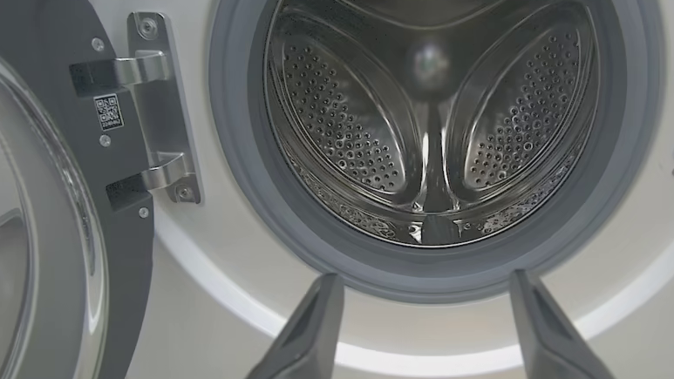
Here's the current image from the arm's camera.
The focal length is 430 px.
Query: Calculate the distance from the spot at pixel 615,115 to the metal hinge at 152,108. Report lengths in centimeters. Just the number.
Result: 32.8
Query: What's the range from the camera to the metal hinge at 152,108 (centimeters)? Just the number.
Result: 32.7
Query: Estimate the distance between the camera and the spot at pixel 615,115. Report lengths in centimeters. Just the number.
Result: 27.8
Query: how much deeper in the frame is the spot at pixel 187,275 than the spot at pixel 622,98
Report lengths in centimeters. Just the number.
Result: 11.8
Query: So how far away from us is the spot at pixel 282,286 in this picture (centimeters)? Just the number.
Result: 40.2
